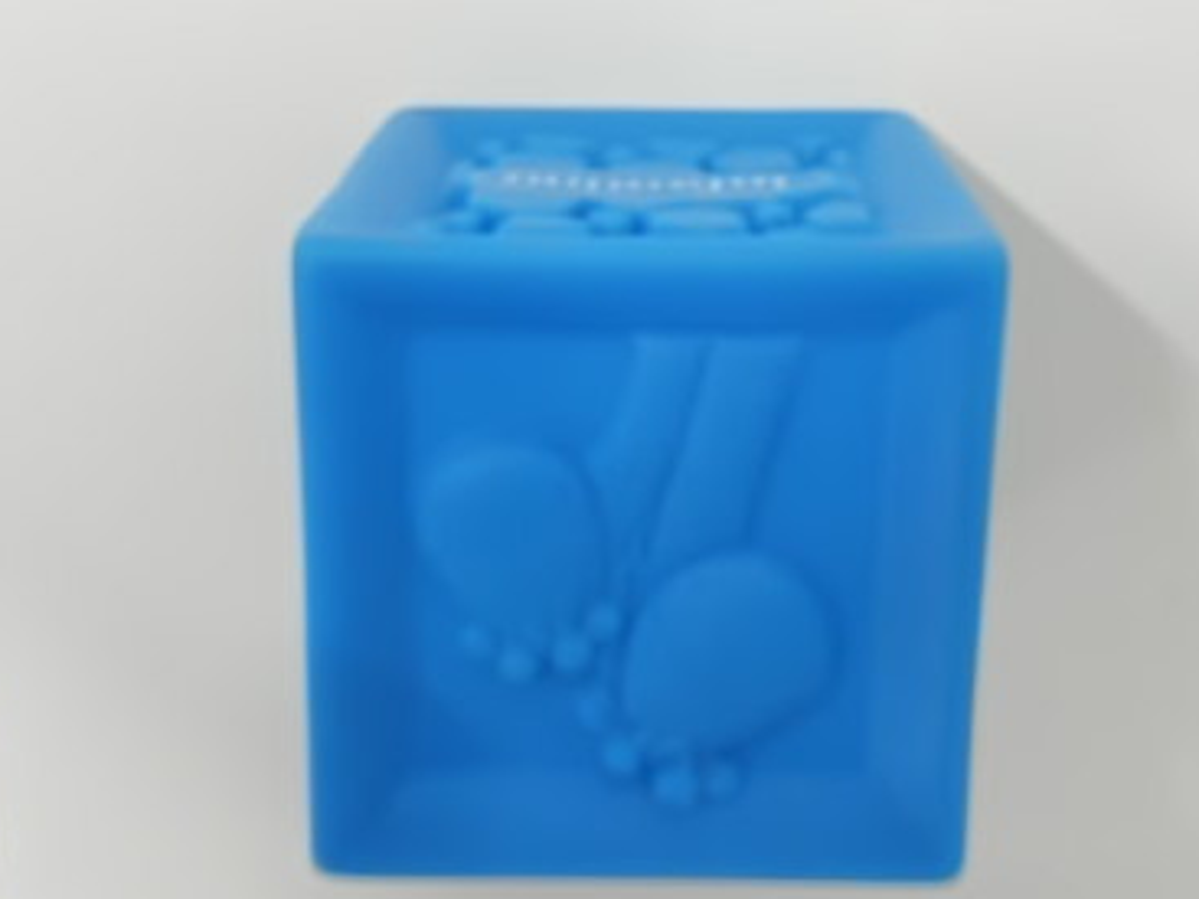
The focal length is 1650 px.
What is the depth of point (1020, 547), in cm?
18.2
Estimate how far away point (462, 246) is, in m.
0.121
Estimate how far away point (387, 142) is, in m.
0.153
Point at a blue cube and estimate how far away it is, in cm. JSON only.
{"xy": [651, 371], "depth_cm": 12.3}
